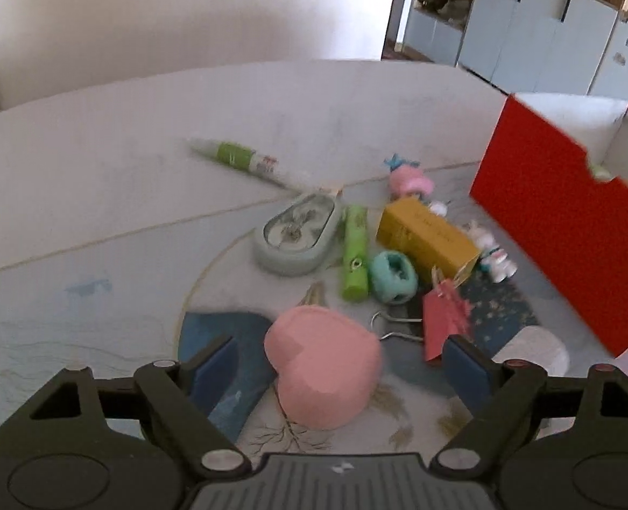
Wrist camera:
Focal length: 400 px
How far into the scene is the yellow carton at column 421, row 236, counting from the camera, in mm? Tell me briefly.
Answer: Depth: 259 mm.
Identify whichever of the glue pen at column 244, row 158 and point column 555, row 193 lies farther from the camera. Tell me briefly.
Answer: I'd go with the glue pen at column 244, row 158.
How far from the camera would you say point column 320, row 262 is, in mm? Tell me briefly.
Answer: 271 mm or so.
